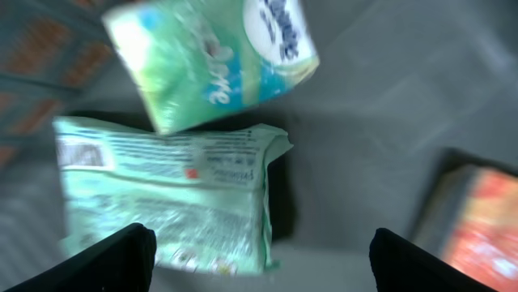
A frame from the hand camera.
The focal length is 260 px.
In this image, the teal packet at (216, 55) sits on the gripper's left.
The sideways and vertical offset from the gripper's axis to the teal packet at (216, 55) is 0.7 in left and 2.3 in up.
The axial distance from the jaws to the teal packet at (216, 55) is 1.6 in.
